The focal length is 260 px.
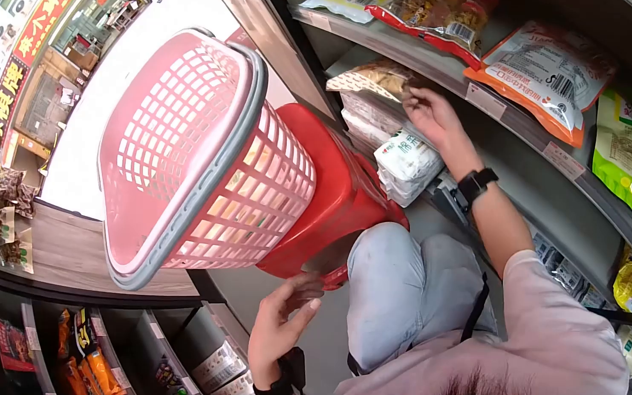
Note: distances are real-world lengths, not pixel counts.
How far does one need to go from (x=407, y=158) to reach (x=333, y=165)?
17.5 cm

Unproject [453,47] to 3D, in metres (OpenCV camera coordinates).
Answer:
(0.168, -0.188, 0.256)

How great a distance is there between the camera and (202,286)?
96.3 centimetres

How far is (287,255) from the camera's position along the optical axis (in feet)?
1.628

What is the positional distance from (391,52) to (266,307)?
1.237 ft

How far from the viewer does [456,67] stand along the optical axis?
274 mm

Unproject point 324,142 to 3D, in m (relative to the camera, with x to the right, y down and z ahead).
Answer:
(0.016, -0.100, 0.472)

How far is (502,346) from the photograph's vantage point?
0.591 ft

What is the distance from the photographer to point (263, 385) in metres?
0.271

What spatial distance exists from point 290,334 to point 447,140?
1.094ft

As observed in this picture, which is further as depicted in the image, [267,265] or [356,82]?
[267,265]

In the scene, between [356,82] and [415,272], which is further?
[415,272]

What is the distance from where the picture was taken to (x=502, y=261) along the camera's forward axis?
0.285 m

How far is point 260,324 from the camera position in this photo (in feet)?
0.936

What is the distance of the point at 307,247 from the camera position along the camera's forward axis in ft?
1.638

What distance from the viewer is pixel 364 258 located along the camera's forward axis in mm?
505

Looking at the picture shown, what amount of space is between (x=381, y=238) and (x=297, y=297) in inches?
9.33

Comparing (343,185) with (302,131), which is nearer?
(343,185)

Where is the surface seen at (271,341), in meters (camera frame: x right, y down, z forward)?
(-0.057, 0.169, 0.273)

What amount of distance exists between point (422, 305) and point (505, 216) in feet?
0.959

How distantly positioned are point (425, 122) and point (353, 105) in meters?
0.341
